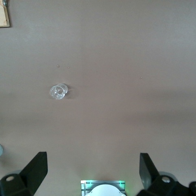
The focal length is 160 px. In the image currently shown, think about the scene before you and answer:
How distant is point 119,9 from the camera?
512 millimetres

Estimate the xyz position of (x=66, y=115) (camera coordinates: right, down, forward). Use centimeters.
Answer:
(-12.3, 6.6, 62.3)

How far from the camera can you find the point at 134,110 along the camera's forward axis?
60.4 centimetres

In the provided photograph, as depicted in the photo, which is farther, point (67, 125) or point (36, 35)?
point (67, 125)

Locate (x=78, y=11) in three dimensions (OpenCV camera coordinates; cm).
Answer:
(-6.5, -28.6, 52.1)

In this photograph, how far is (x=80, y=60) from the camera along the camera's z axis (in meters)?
0.56

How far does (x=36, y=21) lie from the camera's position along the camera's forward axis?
53.7 cm

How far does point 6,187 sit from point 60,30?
0.53 metres

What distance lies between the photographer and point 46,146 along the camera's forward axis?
2.186ft

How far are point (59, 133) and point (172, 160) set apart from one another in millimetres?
490

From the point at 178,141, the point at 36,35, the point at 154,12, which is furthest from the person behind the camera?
the point at 178,141

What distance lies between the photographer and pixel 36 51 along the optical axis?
1.849 ft

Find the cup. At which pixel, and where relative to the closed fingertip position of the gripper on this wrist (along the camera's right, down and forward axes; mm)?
(58,91), offset (-141, -84, 423)

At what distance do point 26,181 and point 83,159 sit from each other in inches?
23.33

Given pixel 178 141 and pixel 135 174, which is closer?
pixel 178 141

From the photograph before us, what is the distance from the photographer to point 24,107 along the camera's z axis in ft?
2.04

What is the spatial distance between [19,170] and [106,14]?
2.388 ft

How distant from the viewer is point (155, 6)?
0.50 meters
